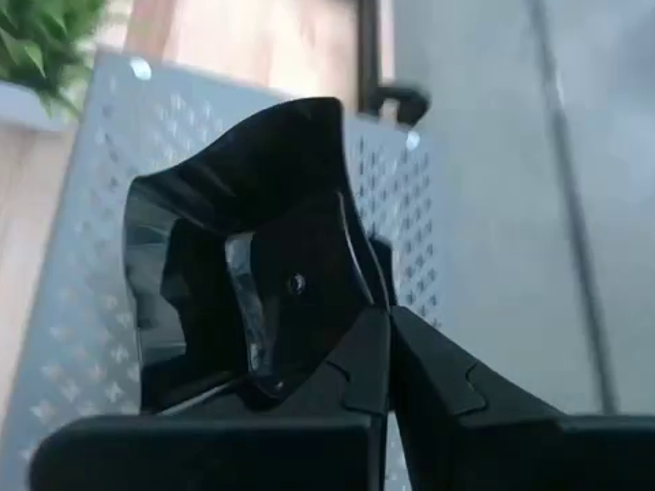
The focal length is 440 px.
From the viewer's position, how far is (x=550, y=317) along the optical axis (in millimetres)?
1687

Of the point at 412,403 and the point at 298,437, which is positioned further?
the point at 412,403

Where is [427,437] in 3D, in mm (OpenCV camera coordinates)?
(16, 31, 71)

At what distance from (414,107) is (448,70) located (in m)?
1.661

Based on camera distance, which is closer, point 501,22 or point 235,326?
point 235,326

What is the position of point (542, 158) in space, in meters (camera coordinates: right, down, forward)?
(0.984, -0.396, 1.984)

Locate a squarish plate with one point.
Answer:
(251, 259)

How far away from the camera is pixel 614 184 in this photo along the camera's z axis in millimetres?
2100

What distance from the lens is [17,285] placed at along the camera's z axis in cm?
31.0

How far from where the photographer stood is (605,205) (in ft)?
6.637

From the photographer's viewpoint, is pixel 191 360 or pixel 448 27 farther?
pixel 448 27

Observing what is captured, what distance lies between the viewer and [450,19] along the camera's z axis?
206.6 cm

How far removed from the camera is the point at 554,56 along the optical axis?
226.2 cm

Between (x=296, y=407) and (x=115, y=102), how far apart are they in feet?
0.738

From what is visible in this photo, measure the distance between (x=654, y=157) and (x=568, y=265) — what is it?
1038 millimetres

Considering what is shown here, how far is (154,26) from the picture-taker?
41.5 cm

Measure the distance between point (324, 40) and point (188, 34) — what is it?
143 millimetres

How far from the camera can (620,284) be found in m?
1.883
